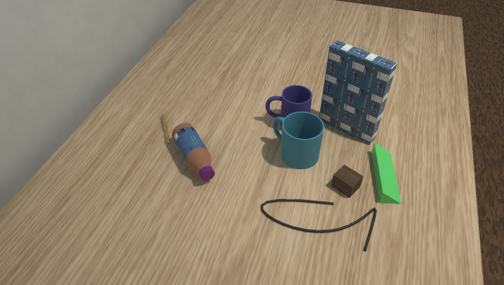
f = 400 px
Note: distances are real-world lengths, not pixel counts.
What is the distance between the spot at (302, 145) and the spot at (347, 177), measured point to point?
About 111 millimeters.
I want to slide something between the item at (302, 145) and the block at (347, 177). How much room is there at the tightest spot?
About 59 millimeters.
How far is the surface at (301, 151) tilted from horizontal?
About 89 deg.
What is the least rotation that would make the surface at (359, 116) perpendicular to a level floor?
About 0 deg.
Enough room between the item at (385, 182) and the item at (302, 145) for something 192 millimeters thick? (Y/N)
N.
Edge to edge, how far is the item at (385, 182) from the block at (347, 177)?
About 34 millimeters.
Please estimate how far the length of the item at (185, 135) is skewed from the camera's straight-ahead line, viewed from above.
About 27 deg.
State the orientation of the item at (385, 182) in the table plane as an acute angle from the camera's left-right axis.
About 85 deg.
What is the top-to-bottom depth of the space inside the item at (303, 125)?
About 85 millimeters.
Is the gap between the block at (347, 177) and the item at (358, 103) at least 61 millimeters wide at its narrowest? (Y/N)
Y.
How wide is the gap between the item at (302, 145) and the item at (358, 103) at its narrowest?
About 80 millimeters.
